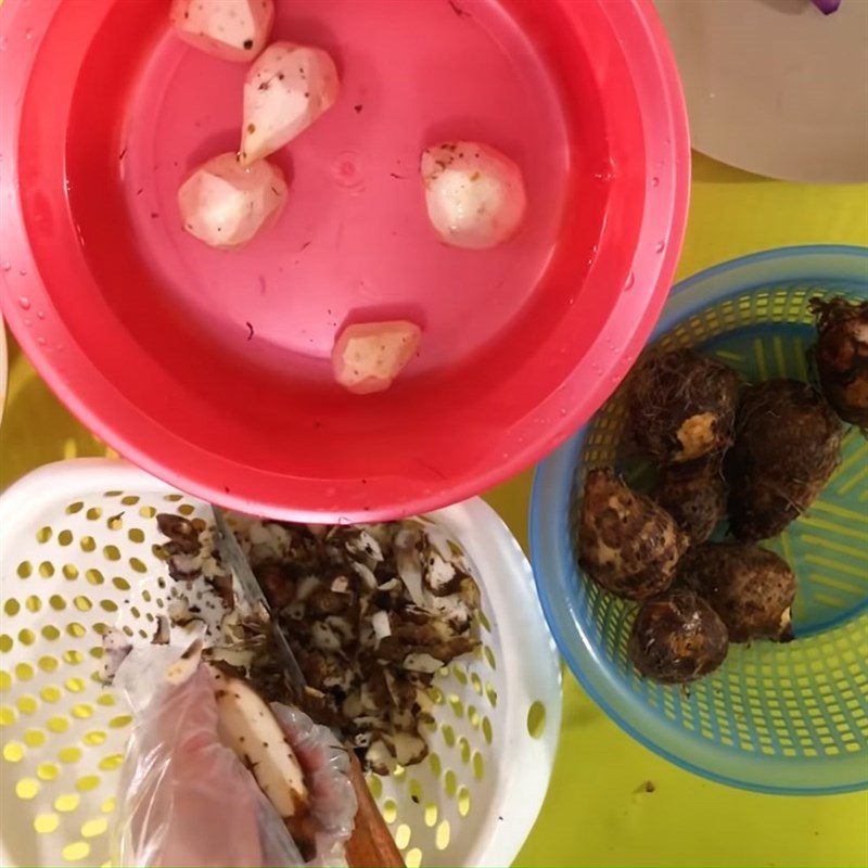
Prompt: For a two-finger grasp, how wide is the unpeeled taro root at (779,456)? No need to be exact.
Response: About 2 in.

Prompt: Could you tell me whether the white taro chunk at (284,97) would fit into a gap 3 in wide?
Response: Yes.

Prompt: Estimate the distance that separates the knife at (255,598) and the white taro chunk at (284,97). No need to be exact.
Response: About 9 in.

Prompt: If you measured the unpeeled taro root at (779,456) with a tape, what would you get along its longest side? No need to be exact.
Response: About 3 in.

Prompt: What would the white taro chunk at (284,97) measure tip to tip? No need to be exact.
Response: About 2 in.

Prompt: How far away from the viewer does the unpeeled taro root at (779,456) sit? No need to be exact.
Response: About 24 in.

